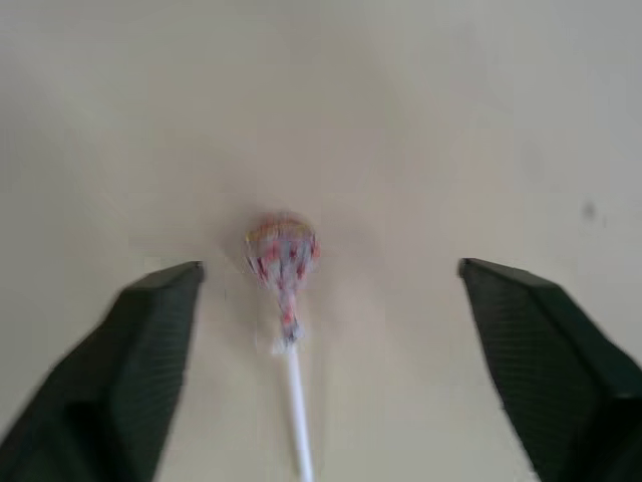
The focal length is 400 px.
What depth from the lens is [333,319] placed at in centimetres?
13.8

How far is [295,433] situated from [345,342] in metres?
0.034

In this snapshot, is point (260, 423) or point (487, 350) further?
point (260, 423)

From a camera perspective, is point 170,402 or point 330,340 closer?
point 170,402

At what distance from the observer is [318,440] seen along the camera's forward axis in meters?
0.130

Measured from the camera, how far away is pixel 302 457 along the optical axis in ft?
0.419

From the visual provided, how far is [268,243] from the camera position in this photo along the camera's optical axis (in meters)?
0.135

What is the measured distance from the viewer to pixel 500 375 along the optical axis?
0.083 metres

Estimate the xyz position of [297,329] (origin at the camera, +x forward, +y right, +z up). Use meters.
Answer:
(0.136, -0.006, -0.032)

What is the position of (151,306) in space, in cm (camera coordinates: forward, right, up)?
(7.1, -2.9, -1.2)

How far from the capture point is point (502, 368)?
82 millimetres

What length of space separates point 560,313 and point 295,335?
8.6 centimetres

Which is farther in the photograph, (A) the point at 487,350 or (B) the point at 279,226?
(B) the point at 279,226

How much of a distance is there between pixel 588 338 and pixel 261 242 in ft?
0.317

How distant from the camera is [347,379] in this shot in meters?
0.135

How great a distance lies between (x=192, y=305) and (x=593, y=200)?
17.0 cm

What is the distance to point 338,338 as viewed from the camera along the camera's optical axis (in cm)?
13.7
